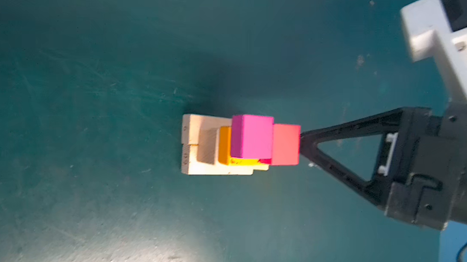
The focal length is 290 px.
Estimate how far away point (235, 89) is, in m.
0.29
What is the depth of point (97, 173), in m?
0.23
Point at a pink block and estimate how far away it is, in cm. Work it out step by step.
Location: (252, 128)
Opposite edges: (231, 136), (272, 137)
Size in the image = √((272 - 231)² + (137 - 136)²) = 41 px
True size ≈ 3.1 cm
Depth = focal length · true size / size in the image = 290 · 3.1 / 41 = 21.9 cm
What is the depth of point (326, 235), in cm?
38.0
